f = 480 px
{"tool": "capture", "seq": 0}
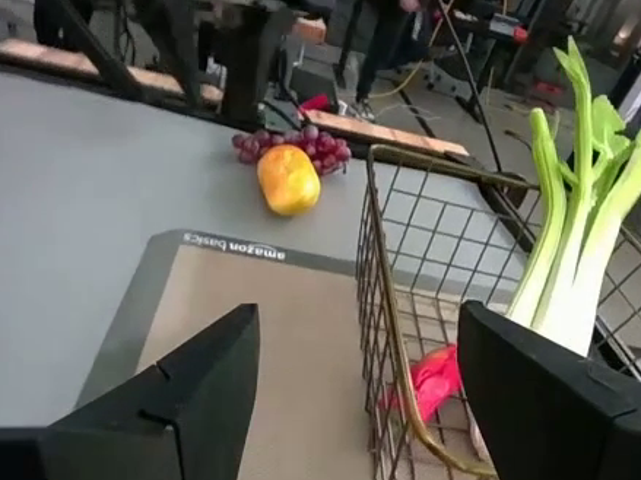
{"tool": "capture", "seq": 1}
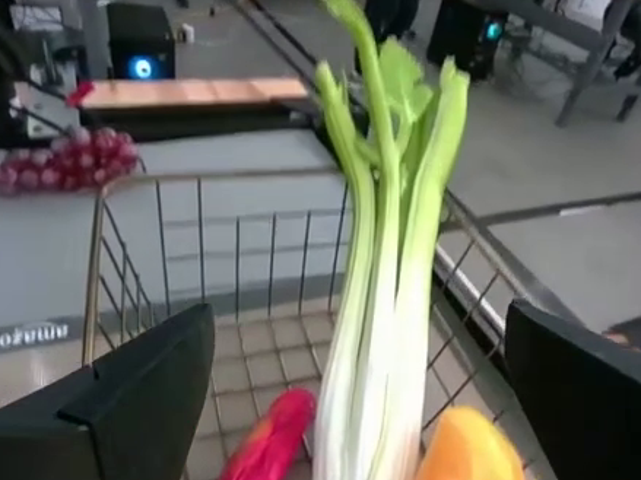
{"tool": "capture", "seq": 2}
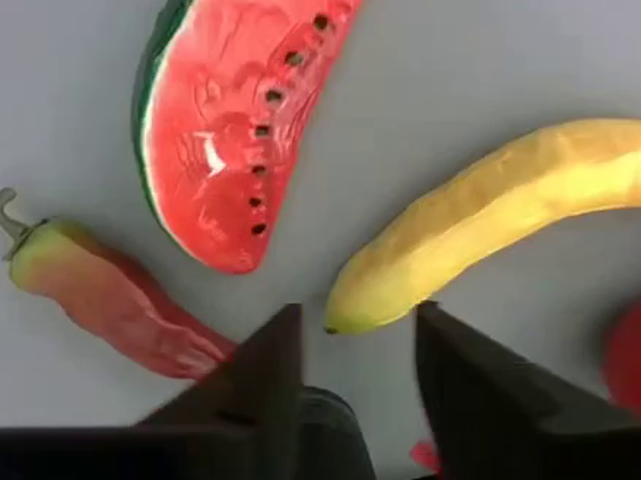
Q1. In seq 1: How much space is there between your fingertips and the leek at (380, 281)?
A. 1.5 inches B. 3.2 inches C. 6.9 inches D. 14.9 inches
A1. C.

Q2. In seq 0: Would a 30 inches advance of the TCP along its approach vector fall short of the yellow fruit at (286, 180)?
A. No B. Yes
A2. A.

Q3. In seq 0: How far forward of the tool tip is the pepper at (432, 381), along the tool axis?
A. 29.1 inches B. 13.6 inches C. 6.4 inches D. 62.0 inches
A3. C.

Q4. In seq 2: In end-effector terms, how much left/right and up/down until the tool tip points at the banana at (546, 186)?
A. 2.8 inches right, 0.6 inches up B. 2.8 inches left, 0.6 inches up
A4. A.

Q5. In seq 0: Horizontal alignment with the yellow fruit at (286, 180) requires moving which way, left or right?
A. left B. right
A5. A.

